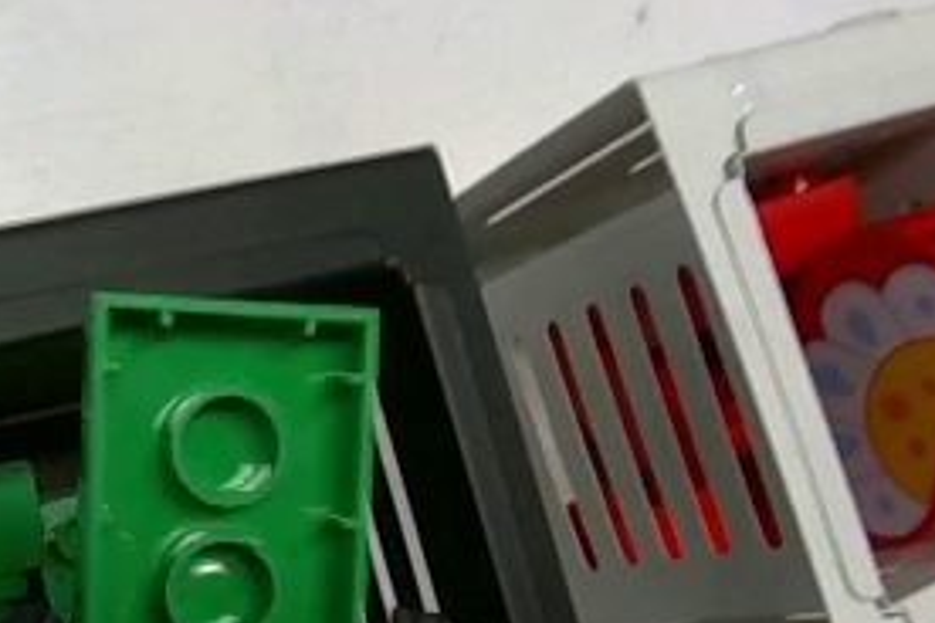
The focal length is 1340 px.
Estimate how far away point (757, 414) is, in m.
0.203
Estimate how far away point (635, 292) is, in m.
0.238
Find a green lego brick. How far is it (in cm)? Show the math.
Position in the image: (225, 492)
Edges: (79, 588), (364, 599)
Size in pixels = sqrt((364 - 79)^2 + (599 - 588)^2) = 285 px
True size ≈ 3.2 cm
Distance from the camera = focal length * true size / size in pixels = 1340 * 3.2 / 285 = 15.0 cm
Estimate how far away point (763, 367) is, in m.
0.203
